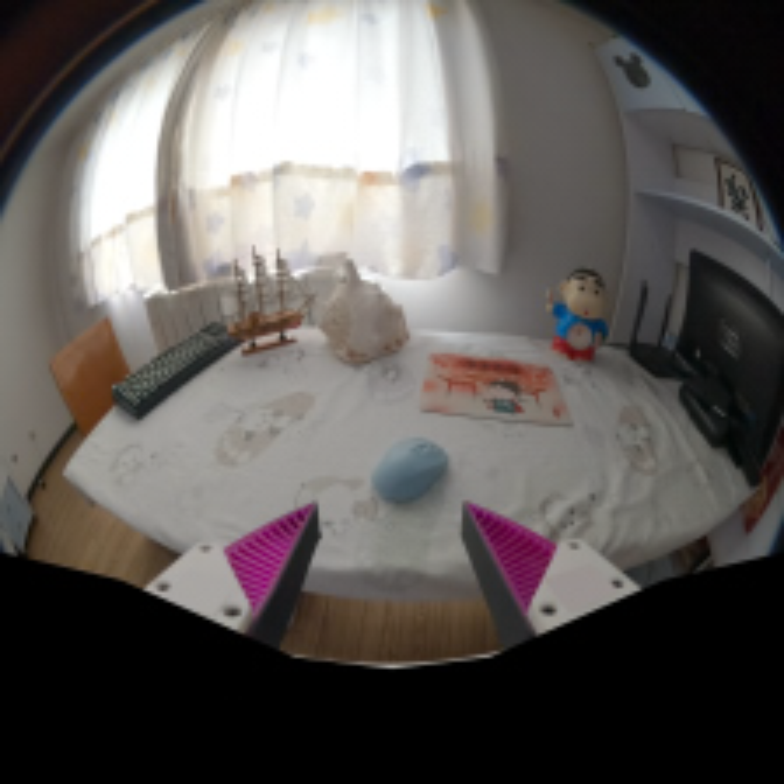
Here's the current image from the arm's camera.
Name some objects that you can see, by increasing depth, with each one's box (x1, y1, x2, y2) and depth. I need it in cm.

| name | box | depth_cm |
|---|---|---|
| blue computer mouse | [371, 438, 448, 504] | 33.7 |
| black keyboard | [112, 322, 242, 420] | 42.1 |
| cartoon boy figurine | [483, 382, 525, 413] | 51.5 |
| red illustrated booklet | [420, 354, 570, 424] | 54.1 |
| large white seashell | [318, 259, 410, 364] | 57.3 |
| cartoon boy figurine | [546, 270, 609, 360] | 59.1 |
| wooden model ship | [228, 248, 315, 354] | 60.8 |

